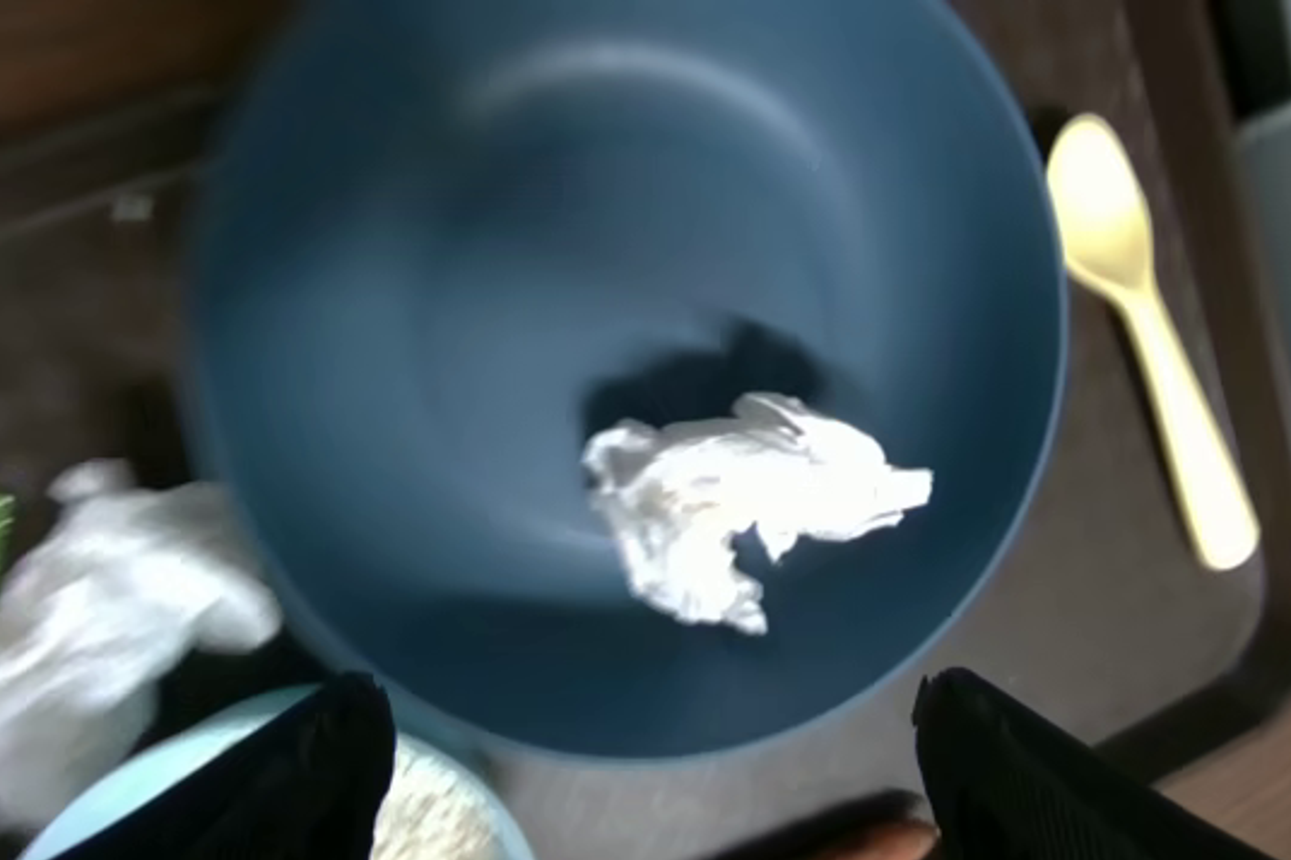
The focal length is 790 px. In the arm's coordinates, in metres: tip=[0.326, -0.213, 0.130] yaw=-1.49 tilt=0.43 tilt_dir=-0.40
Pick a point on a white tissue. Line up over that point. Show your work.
White tissue: at (779, 470)
Where the gripper would land: (551, 518)
Gap right in the picture ≈ 0.053 m
Gap up in the picture ≈ 0.018 m
Picture right, in the arm's axes = (cos(yaw), sin(yaw)) = (cos(-1.49), sin(-1.49)) = (0.081, -0.997)
Picture up, in the arm's axes = (-sin(yaw), cos(yaw)) = (0.997, 0.081)
Move = gap right * picture right + gap up * picture up = 0.053 * (0.081, -0.997) + 0.018 * (0.997, 0.081) = (0.022, -0.051) m
Target = tip + move = (0.326, -0.213) + (0.022, -0.051) = (0.348, -0.264) m
Distance to move = sqrt(0.022^2 + (-0.051)^2) = 0.056 m
Lined up before moving (within 0.02 m)? 0.056 >= 0.02, so no
